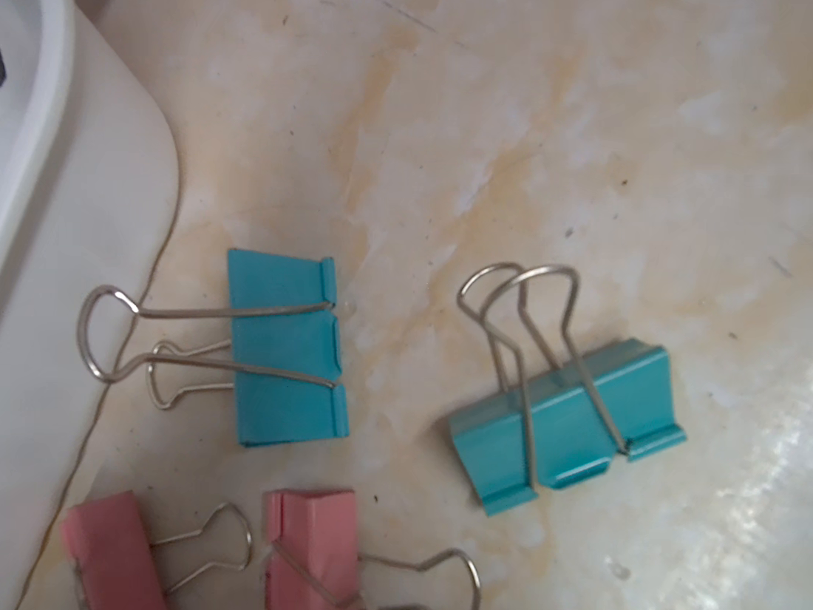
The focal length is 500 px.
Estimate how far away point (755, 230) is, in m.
0.125
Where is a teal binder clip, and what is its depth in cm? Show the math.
Location: (550, 429)
Edges: (508, 262), (590, 477)
Size in pixels = √((590 - 508)² + (477 - 262)²) = 230 px
True size ≈ 5.8 cm
Depth = focal length · true size / size in pixels = 500 · 5.8 / 230 = 12.6 cm
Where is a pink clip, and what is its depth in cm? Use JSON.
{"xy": [102, 527], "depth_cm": 14.8}
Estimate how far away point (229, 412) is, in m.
0.159
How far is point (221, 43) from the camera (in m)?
0.176
